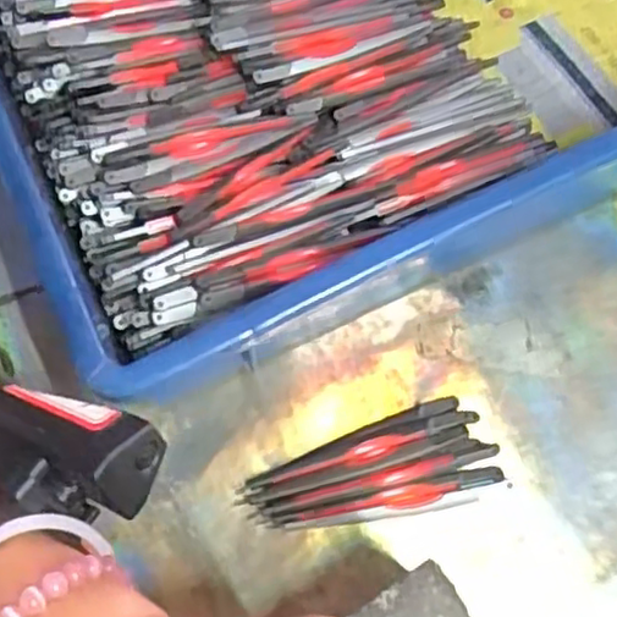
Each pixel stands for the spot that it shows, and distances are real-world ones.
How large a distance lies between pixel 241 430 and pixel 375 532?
0.08m

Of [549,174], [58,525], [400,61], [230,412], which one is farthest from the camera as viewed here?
[400,61]

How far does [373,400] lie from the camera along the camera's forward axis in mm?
377

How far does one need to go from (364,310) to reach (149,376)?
0.412 feet

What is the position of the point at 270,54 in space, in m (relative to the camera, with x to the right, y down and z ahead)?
(-0.020, -0.129, 0.398)

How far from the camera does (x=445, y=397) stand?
0.37m

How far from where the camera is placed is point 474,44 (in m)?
0.45

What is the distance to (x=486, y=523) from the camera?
34.9cm

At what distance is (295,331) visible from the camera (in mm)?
381

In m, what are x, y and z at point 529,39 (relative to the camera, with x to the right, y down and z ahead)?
(0.125, -0.153, 0.454)

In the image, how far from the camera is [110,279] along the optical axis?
1.142ft

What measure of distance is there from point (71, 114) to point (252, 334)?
0.517 feet

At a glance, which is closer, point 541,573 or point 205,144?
point 541,573

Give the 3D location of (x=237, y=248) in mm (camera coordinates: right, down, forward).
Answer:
(-32, -27, 348)

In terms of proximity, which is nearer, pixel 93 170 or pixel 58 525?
pixel 58 525

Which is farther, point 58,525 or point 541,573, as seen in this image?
point 541,573

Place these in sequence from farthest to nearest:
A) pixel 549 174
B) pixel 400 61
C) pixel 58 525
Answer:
pixel 400 61
pixel 549 174
pixel 58 525

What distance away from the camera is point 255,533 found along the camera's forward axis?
350 millimetres

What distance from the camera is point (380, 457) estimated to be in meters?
0.36

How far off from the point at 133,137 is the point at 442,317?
173 mm

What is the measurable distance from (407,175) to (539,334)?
10.0cm

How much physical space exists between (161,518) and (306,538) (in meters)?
0.07

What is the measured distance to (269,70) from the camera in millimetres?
396
